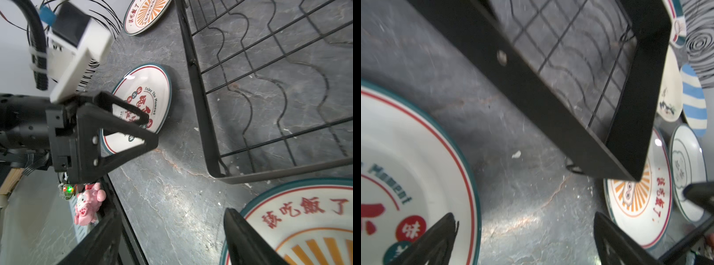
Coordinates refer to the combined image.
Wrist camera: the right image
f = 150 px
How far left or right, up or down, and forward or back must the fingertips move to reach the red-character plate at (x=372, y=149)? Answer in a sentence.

Travel 11.1 cm to the left, 3.0 cm up and 3.3 cm forward.

